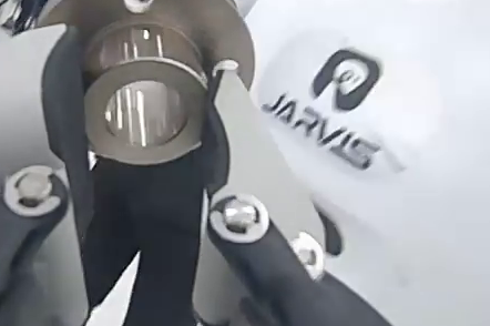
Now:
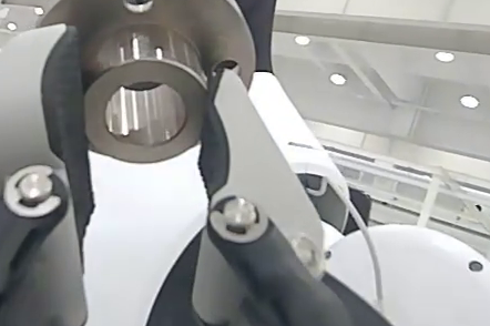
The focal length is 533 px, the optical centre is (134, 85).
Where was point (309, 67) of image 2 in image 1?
out of view
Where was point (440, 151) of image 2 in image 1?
out of view
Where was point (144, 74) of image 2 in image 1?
moved
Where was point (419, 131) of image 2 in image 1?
out of view
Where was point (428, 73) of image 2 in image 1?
out of view
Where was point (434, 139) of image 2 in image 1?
out of view
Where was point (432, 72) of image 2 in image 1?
out of view
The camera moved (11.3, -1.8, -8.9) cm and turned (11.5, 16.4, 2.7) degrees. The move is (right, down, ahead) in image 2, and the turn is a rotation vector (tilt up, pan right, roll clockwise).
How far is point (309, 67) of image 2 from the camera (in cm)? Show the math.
Same point in image 1: out of view, so can't triangulate
Estimated depth ≈ 867.2 cm
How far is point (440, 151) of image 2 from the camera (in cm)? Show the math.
Same point in image 1: out of view, so can't triangulate
Estimated depth ≈ 788.4 cm
